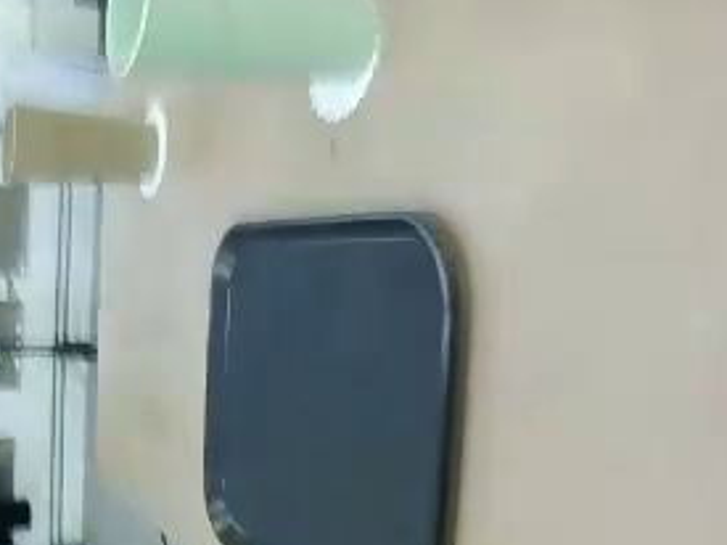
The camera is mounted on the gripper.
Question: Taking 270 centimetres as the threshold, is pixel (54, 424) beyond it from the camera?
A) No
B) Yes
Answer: B) Yes

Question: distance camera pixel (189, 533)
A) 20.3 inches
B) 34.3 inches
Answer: B) 34.3 inches

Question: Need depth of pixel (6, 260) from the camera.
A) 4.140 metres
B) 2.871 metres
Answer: A) 4.140 metres

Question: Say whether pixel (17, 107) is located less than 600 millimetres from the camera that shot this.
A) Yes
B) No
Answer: B) No

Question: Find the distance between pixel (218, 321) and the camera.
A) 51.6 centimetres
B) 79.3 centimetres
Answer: B) 79.3 centimetres

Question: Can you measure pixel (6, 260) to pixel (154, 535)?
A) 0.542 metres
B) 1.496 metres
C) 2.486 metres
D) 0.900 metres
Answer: B) 1.496 metres

